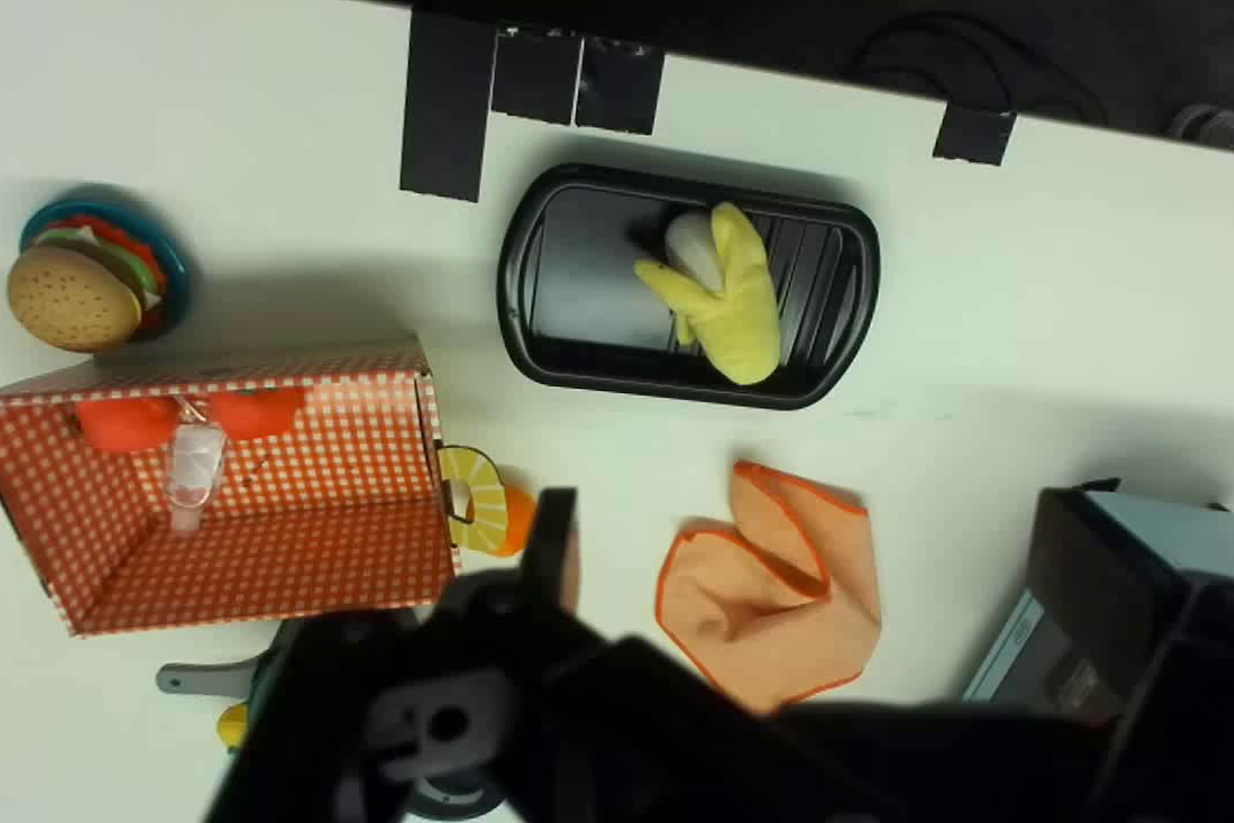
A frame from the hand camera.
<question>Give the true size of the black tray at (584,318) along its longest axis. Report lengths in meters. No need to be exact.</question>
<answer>~0.25 meters</answer>
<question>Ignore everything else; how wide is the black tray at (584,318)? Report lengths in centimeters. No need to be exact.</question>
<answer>~15 centimeters</answer>
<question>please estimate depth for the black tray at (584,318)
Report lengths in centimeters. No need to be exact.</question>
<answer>~59 centimeters</answer>
